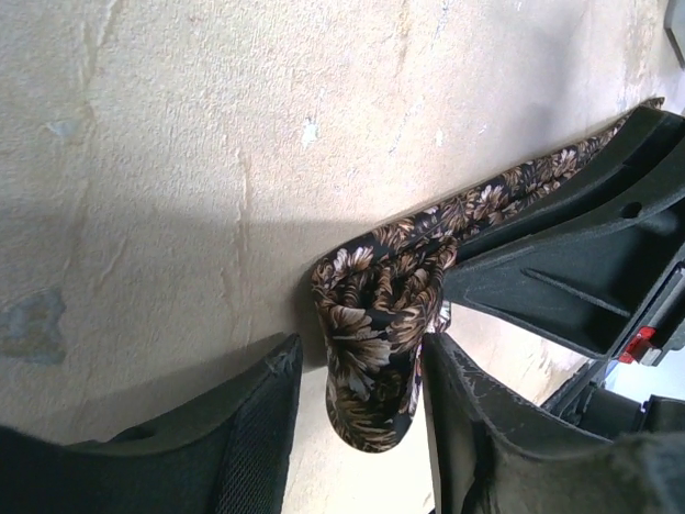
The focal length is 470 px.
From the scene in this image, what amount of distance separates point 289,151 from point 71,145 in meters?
0.055

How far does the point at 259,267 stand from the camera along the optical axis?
142 millimetres

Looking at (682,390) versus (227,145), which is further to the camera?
(682,390)

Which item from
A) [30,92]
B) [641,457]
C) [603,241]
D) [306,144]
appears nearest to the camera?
[641,457]

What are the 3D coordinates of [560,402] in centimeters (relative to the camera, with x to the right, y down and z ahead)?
(23.3, 15.6, 47.8)

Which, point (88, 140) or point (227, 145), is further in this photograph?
point (227, 145)

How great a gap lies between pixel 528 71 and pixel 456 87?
0.070 metres

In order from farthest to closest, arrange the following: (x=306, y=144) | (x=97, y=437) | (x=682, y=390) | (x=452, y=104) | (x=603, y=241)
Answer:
(x=682, y=390)
(x=452, y=104)
(x=603, y=241)
(x=306, y=144)
(x=97, y=437)

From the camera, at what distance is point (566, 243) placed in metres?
0.168

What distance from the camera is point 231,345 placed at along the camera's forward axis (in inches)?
5.61

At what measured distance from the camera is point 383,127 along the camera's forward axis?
16.5cm

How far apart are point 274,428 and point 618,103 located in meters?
0.387

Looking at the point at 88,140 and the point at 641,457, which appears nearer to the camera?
the point at 641,457

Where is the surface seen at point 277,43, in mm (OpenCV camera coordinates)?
(-17, -56, 126)

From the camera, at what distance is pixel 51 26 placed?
9.3 centimetres

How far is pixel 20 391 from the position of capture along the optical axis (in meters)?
0.105

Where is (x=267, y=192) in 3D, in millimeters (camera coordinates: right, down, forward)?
(-21, -18, 137)

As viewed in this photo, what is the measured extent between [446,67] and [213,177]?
0.354 feet

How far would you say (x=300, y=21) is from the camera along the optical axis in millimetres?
130

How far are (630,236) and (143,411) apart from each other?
172mm

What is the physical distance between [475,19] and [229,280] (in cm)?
14.4

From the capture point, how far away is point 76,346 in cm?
11.1

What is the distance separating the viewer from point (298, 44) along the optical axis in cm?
13.1
